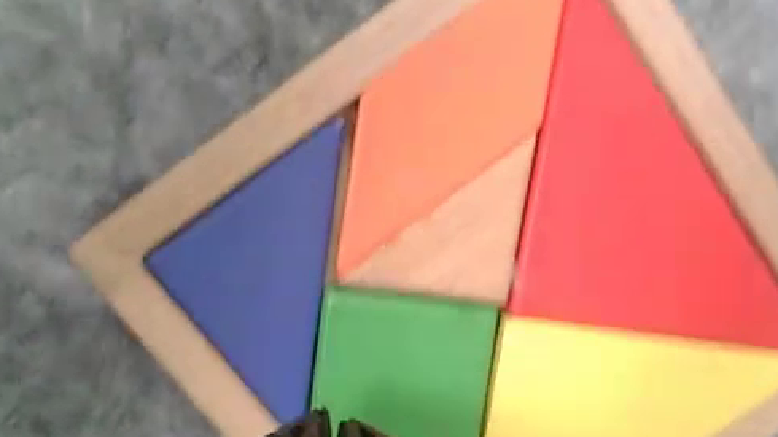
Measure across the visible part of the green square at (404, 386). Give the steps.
True size ≈ 3.6 cm
Opposite edges: (315, 373), (485, 398)
Size in the image = √((485 - 315)² + (398 - 373)²) = 172 px
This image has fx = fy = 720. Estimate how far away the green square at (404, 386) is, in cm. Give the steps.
Depth = focal length × true size / size in the image = 720 × 3.6 / 172 = 15.1 cm
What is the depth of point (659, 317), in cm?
14.8
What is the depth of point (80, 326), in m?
0.15
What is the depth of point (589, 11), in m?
0.14
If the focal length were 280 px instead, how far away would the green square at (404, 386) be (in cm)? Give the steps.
Depth = focal length × true size / size in the image = 280 × 3.6 / 172 = 5.9 cm
